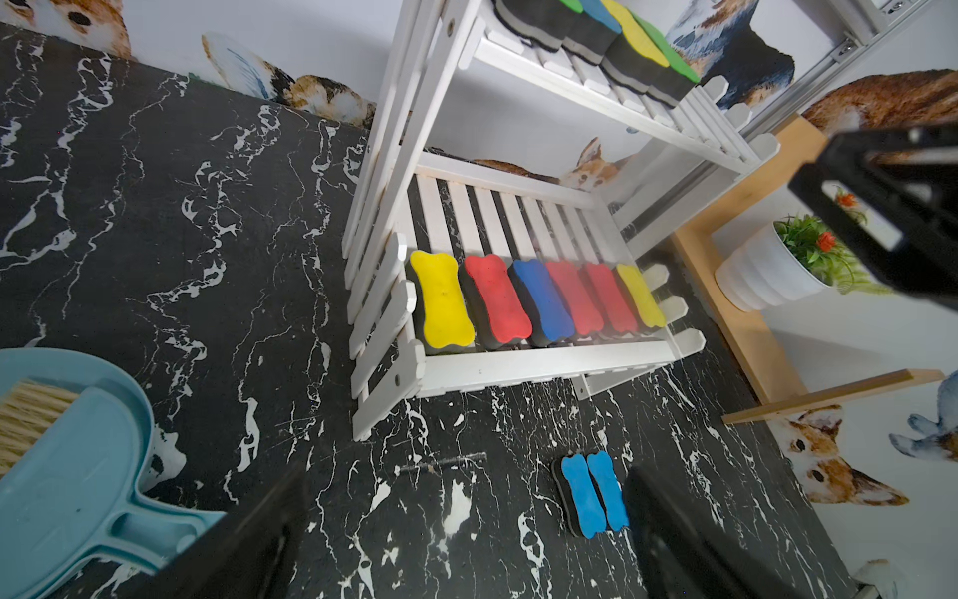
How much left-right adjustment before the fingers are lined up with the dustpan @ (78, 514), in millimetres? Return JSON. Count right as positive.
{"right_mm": -231}
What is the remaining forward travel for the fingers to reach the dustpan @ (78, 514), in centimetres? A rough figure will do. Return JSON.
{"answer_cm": 6}
